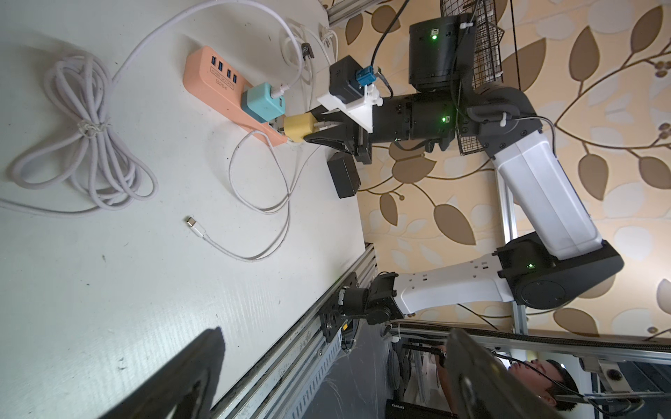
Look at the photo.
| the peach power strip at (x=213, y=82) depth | 11.1 inches. |
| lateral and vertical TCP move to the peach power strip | Left: 5.7 inches; up: 3.5 inches. |
